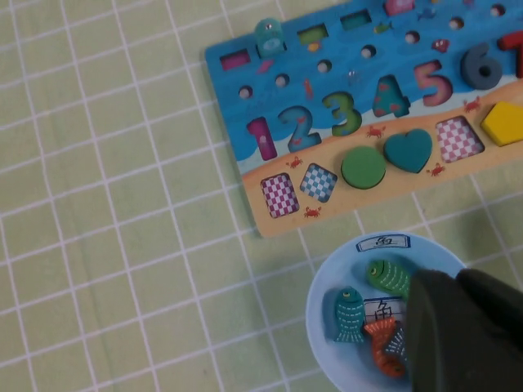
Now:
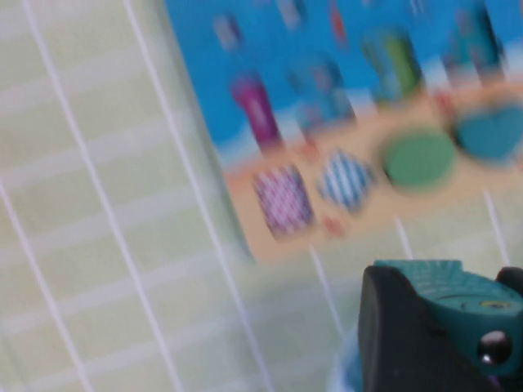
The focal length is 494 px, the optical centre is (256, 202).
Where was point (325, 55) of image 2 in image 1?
[303, 112]
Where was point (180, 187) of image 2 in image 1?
[214, 192]
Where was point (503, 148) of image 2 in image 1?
[417, 160]
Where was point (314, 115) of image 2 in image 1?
[297, 145]
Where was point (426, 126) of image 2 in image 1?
[367, 149]
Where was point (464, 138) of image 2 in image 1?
[391, 155]
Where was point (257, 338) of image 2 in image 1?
[262, 293]
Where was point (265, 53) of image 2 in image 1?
[267, 111]
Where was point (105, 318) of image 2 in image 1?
[159, 279]
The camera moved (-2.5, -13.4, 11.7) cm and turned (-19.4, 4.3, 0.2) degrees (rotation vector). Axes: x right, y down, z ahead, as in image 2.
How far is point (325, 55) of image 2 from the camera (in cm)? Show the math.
Same point in image 1: (303, 112)
Lens distortion: small
Corrected for the turn = (303, 112) rotated by (19.4, -4.3, -0.2) degrees = (268, -79)
Shift in y = -79 - 55 = -134 px
Pixels from centre = -79 - 202 = -281 px
Depth = (focal length × move down - pixels from centre × move ahead) / shift = (494 × (-13.4) - (-281) × 11.7) / (-134) = (-6619.6 - (-3287.7)) / (-134) = -3331.9 / (-134) = 24.9 cm
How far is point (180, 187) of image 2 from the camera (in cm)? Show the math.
Same point in image 1: (214, 192)
Lens distortion: small
Corrected for the turn = (214, 192) rotated by (19.4, -4.3, -0.2) degrees = (171, 16)
Shift in y = 16 - 187 = -171 px
Pixels from centre = 16 - 202 = -186 px
Depth = (focal length × move down - pixels from centre × move ahead) / shift = (494 × (-13.4) - (-186) × 11.7) / (-171) = (-6619.6 - (-2176.2)) / (-171) = -4443.4 / (-171) = 26.0 cm
